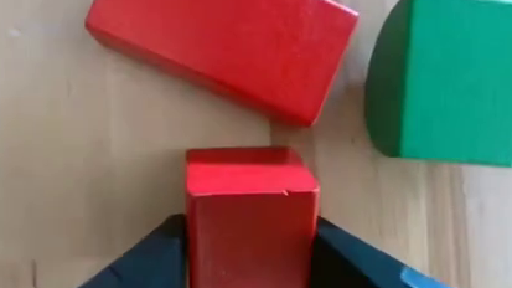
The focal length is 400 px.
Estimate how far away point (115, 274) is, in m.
0.072
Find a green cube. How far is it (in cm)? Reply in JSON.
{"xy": [445, 87], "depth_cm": 8.9}
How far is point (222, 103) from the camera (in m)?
0.107
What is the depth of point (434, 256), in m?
0.112
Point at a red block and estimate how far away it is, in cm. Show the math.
Position in the image: (253, 189)
Endpoints: (190, 265), (309, 265)
Size in pixels = 309 - 190 = 119 px
Actual size ≈ 2.7 cm
Distance = focal length · actual size / size in pixels = 400 · 2.7 / 119 = 9.1 cm
